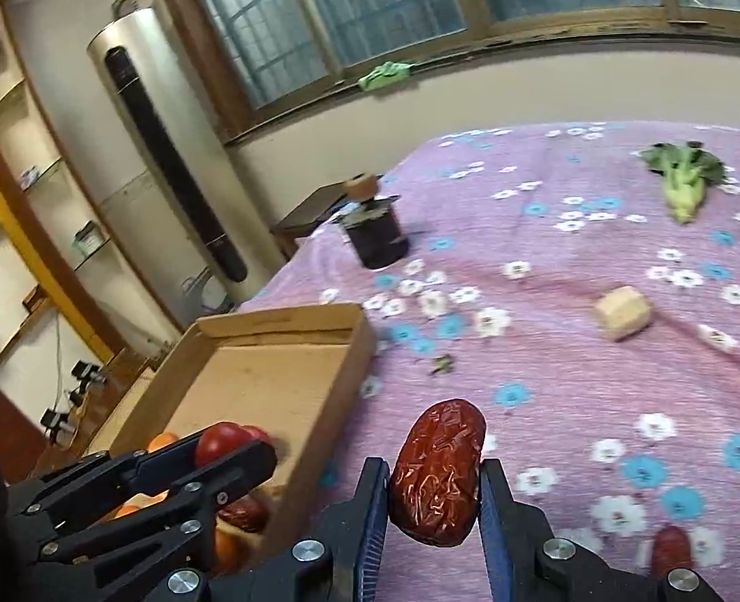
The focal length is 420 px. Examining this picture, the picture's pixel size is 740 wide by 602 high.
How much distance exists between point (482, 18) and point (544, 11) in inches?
8.29

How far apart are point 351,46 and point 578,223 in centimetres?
162.2

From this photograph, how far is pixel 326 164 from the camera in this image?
5.881 feet

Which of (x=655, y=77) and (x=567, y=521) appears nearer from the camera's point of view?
(x=567, y=521)

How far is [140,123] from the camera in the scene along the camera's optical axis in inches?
61.38

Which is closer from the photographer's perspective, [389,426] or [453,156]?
[389,426]

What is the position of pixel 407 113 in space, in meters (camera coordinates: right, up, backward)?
(0.117, 0.688, -1.425)

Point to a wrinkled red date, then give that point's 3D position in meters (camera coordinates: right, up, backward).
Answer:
(437, 480), at (0.017, -0.047, -0.102)

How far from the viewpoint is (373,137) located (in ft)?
5.162

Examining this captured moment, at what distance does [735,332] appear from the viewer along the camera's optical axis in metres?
0.193

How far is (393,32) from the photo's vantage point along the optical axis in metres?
1.453

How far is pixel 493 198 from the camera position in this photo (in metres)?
0.462

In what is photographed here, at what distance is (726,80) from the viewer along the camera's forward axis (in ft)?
2.369

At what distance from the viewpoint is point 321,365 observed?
1.097 ft

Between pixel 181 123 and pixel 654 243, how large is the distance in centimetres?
192.9

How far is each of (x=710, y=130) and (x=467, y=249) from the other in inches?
17.24

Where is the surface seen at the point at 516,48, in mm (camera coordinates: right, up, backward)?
(404, 792, -1061)

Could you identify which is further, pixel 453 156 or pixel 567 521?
pixel 453 156
